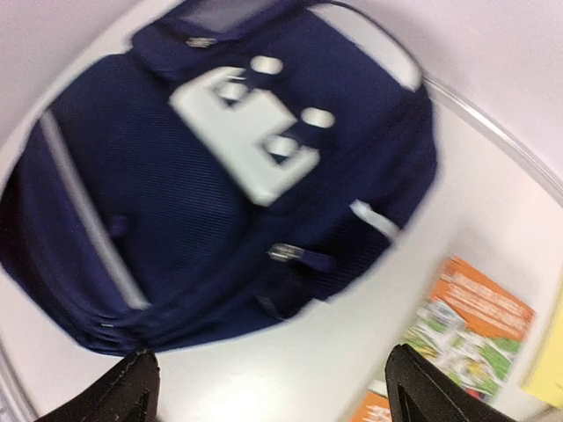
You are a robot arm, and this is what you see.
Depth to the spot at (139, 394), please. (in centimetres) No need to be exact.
Maybe 8 cm.
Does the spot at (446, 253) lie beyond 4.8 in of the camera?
Yep.
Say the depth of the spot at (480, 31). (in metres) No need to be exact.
Somewhere near 0.24 m.
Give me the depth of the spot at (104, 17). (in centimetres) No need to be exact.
About 47 cm from the camera.
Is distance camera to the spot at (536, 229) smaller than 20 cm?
Nope.
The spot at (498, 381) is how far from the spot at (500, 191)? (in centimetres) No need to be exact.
The distance is about 21 cm.
